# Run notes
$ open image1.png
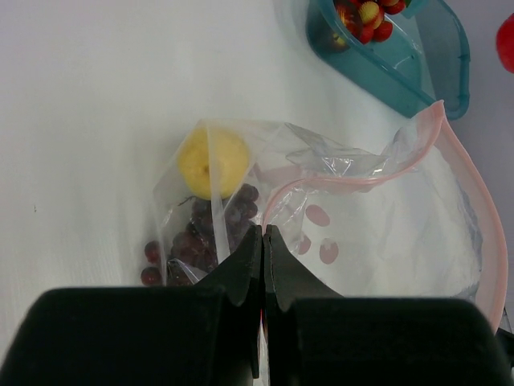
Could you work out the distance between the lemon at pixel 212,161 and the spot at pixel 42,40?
22.6 cm.
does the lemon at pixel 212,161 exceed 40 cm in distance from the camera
No.
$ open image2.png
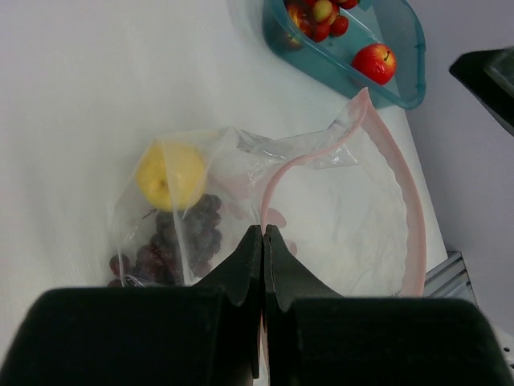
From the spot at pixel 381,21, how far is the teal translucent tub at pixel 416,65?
12.6 cm.
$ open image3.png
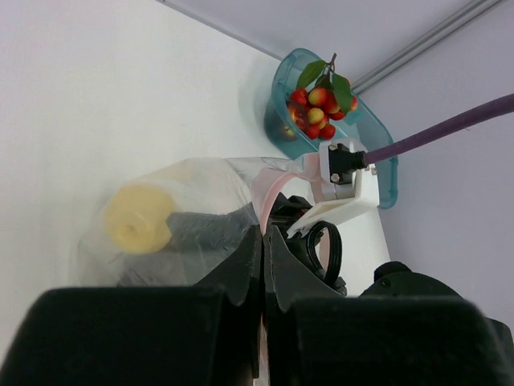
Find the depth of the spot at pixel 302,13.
66.4 cm.
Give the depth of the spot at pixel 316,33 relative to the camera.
72.0 cm.
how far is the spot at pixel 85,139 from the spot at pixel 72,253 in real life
14.4 cm.
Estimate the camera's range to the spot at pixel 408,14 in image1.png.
62.7 cm.
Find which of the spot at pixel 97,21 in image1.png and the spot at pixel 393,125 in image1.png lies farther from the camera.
The spot at pixel 393,125 in image1.png.
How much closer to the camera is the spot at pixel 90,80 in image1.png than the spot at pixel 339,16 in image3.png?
34.1 cm.
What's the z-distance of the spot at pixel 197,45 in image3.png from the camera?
58.3 cm.
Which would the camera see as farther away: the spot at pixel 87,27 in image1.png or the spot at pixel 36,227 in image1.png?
The spot at pixel 87,27 in image1.png.
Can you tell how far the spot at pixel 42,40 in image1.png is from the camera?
32.4 cm.
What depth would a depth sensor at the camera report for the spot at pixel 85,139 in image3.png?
39.6 cm.
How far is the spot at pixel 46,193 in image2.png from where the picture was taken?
32.8 cm.
